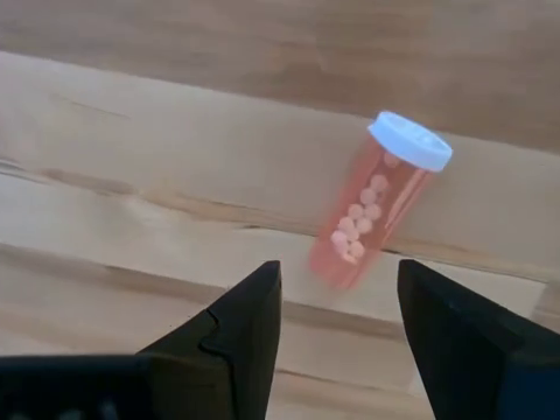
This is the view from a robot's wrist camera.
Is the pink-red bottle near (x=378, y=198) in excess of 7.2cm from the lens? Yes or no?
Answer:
yes
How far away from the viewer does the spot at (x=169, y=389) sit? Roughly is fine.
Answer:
4cm
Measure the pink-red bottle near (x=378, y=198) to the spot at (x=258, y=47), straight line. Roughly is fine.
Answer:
7cm
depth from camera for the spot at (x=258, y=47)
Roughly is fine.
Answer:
13cm
